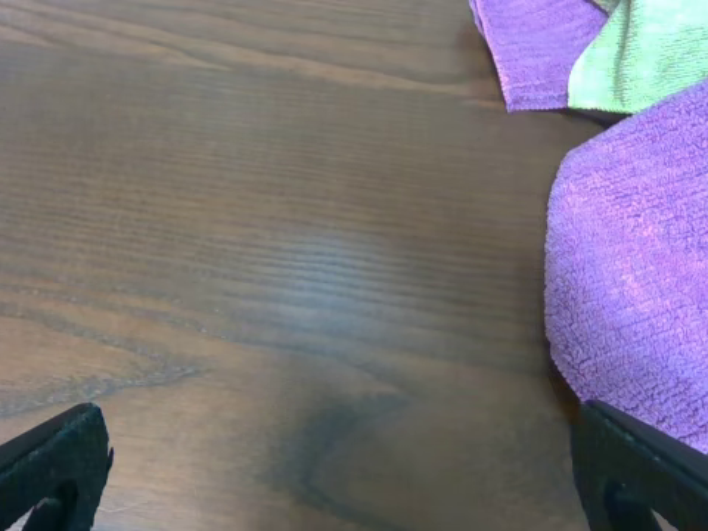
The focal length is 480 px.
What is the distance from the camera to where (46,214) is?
0.215 m

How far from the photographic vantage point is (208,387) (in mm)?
185

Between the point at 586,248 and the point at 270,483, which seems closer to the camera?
the point at 270,483

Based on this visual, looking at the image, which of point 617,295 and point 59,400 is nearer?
point 59,400

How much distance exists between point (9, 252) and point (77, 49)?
14.2 cm

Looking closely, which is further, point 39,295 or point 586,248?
point 586,248

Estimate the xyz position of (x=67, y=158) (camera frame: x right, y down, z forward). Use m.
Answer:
(-0.144, -0.054, 0.232)

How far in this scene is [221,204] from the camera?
0.752 feet

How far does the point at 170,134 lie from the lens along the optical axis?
248 mm

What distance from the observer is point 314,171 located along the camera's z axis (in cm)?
24.6

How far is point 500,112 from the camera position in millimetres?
284

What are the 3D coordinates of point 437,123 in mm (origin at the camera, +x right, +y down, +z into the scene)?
(47, -81, 274)

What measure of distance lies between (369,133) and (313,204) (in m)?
0.058

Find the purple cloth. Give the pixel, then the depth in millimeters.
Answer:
(691, 280), 220 millimeters

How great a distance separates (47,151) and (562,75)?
0.279 metres

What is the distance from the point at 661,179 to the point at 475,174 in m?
0.084

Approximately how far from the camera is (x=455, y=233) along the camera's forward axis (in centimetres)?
23.7

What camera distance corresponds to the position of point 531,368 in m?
0.206
